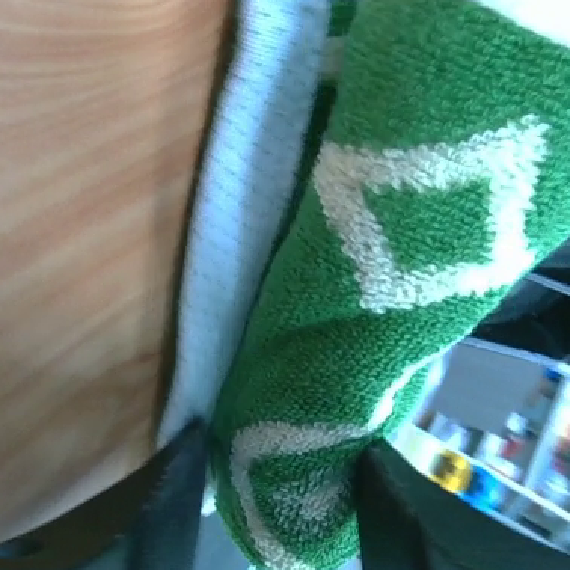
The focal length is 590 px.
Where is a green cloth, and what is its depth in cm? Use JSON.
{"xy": [477, 139], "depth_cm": 8.9}
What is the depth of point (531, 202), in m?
0.093
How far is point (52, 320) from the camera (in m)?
0.090
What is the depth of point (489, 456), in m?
4.478
